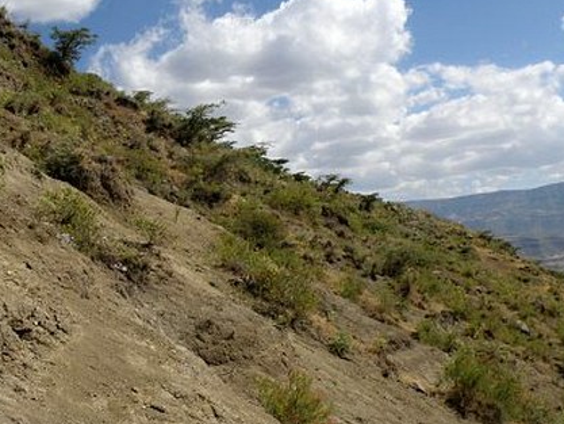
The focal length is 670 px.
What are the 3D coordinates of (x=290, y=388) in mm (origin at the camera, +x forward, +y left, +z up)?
(9191, -111, -2395)

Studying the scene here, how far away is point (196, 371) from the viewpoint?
26.7 ft

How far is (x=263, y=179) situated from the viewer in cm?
2858

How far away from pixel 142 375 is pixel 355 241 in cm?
1935

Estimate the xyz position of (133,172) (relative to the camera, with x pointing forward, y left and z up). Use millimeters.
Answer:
(19100, 4223, 1115)

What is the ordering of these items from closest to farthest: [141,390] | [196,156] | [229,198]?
[141,390] < [229,198] < [196,156]

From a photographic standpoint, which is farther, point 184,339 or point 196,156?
point 196,156

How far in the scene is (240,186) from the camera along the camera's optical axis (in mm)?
25091

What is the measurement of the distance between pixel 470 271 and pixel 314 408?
2116 cm

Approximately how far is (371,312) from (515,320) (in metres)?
8.89

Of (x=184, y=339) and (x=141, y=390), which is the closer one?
(x=141, y=390)

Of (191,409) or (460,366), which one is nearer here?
(191,409)

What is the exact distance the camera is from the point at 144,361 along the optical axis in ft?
24.4

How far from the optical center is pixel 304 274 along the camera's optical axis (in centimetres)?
1625

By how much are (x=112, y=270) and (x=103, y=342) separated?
2898 mm

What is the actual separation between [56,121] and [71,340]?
13.1 m

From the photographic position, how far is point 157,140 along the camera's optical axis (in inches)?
1042

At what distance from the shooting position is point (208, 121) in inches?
1140

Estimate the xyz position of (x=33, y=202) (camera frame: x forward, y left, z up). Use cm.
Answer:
(1016, 375, 14)

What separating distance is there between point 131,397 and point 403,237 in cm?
2592

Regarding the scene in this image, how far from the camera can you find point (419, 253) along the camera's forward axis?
25.4 meters

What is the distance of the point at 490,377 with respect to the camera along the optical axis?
14601 mm

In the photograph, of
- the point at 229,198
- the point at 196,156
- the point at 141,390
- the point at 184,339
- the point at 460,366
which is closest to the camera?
the point at 141,390
